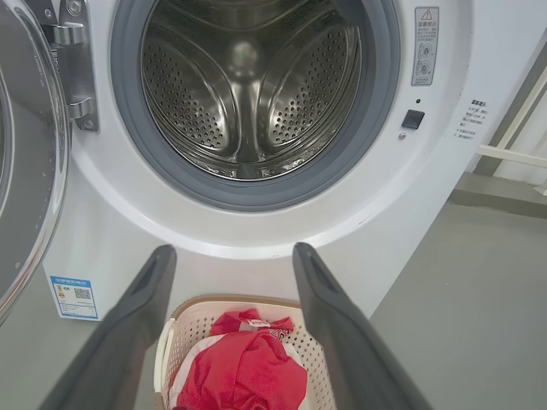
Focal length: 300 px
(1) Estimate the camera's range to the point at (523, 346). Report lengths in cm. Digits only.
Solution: 83.3
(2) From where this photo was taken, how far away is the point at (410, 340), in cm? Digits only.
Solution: 72.7
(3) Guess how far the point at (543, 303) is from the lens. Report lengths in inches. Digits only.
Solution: 41.1
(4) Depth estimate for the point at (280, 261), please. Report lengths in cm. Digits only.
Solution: 48.5
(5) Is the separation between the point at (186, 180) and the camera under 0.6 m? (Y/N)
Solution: Y
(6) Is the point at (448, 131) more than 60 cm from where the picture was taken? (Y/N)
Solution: N
